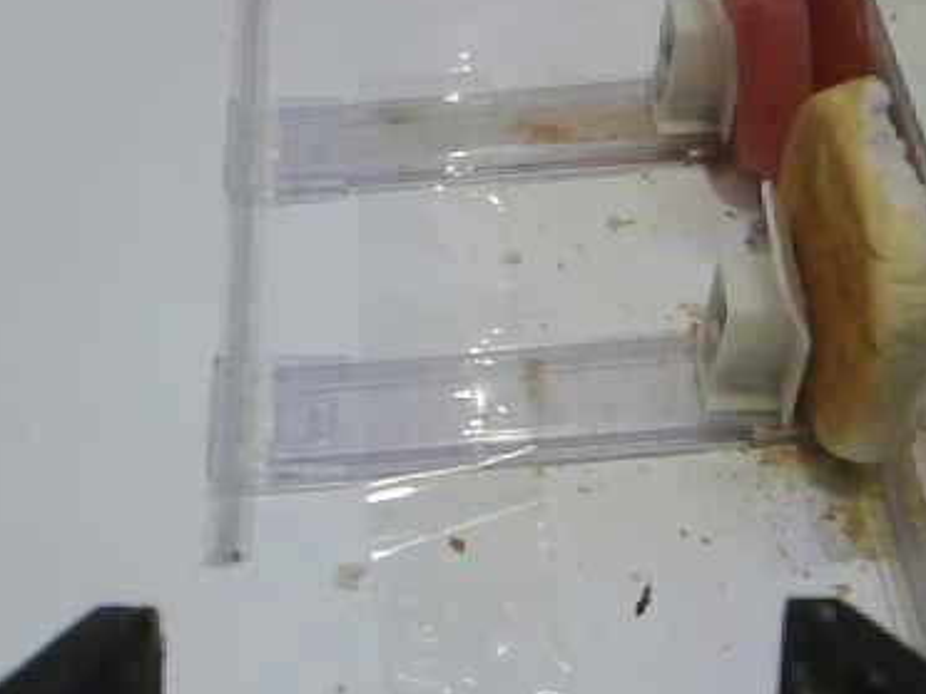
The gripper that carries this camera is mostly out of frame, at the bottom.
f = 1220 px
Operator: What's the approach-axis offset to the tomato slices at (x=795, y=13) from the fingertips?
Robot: 8.8in
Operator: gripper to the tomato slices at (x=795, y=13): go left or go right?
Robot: right
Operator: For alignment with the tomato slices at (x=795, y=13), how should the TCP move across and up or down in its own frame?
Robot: right: 3.4in; up: 1.9in
